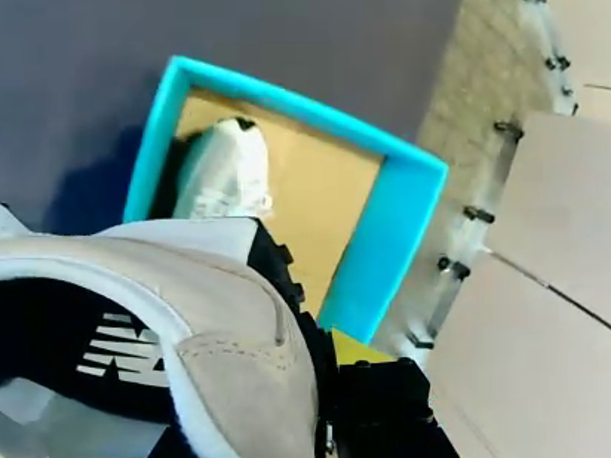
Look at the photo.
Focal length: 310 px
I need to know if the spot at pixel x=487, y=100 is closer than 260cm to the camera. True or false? True.
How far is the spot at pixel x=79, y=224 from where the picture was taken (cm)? 35.7cm.
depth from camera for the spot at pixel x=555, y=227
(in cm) 108.7cm.
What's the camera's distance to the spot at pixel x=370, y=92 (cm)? 40.8cm.
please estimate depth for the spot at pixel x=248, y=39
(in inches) 13.4in.
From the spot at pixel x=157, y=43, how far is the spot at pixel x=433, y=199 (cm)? 38.4cm.
